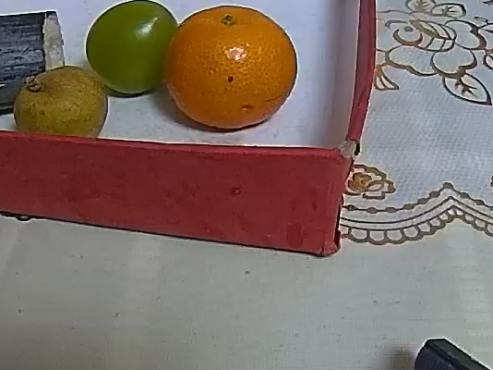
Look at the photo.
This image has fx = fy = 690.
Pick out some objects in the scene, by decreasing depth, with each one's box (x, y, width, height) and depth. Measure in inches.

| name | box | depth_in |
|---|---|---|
| green round fruit | [86, 0, 91, 95] | 9.3 |
| orange fruit | [163, 6, 134, 124] | 8.4 |
| brown round fruit | [14, 66, 93, 71] | 8.3 |

